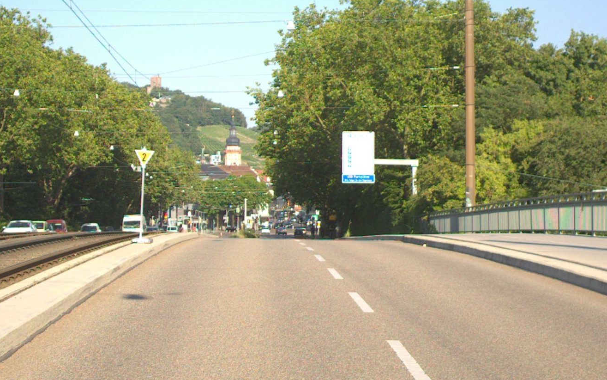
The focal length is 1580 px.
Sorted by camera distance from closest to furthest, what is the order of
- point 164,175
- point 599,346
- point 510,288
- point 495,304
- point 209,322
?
point 599,346 < point 209,322 < point 495,304 < point 510,288 < point 164,175

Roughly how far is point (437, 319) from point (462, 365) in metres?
3.81

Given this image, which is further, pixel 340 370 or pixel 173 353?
pixel 173 353

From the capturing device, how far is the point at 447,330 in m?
15.1

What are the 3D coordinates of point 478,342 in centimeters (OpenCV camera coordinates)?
(157, 135, 1415)

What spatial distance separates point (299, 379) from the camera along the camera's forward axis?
11472 mm

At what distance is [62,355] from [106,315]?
11.2 feet

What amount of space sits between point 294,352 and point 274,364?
79 cm

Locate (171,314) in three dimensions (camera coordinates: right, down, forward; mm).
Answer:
(-1375, 1284, 16411)

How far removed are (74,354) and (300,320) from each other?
3748 mm

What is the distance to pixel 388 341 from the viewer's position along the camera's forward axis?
1424 cm

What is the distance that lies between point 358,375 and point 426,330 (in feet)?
11.7

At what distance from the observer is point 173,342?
45.3 feet

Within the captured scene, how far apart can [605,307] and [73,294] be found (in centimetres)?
611

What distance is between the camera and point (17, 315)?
1430 cm

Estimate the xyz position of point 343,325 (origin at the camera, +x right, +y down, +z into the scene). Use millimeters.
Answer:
(397, 1321, 15573)

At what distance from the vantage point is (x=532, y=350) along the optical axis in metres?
13.6

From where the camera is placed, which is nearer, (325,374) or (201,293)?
(325,374)

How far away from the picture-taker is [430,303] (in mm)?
18294

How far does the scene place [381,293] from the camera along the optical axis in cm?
1977

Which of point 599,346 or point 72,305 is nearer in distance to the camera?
point 599,346

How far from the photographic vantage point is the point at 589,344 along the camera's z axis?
14169mm

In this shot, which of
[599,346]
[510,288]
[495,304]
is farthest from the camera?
[510,288]
